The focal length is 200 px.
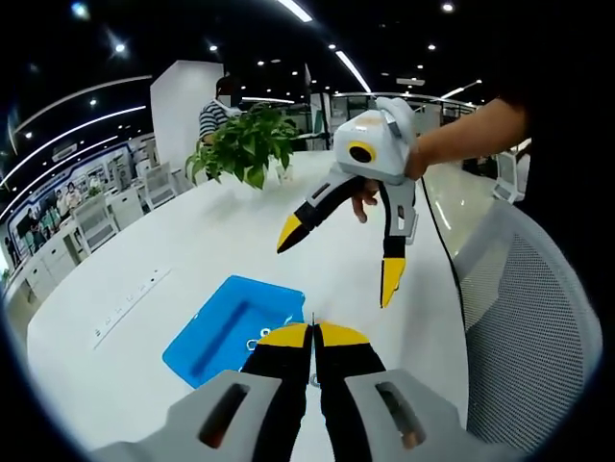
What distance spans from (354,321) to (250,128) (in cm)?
60.1

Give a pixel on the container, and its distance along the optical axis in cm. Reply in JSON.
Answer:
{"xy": [225, 332], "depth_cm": 24.5}

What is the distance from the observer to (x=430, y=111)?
4359 millimetres

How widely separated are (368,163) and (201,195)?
91.3cm

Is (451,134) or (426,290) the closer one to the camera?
(451,134)

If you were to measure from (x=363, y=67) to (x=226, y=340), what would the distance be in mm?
5562

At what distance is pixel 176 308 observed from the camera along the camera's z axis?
0.934 feet

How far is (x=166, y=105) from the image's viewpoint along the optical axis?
87.13 inches

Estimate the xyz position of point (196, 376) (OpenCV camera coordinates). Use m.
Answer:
(-0.146, 0.183, 0.177)

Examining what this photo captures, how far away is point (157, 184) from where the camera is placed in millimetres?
2045

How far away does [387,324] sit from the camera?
0.798 feet

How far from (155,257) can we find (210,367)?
392mm

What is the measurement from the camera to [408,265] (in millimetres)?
343

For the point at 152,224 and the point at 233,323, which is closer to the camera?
the point at 233,323

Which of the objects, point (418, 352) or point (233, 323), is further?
point (233, 323)

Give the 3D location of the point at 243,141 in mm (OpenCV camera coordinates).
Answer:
(-199, -265, 526)

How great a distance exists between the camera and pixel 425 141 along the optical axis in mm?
215

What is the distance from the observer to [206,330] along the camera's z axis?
0.731 ft
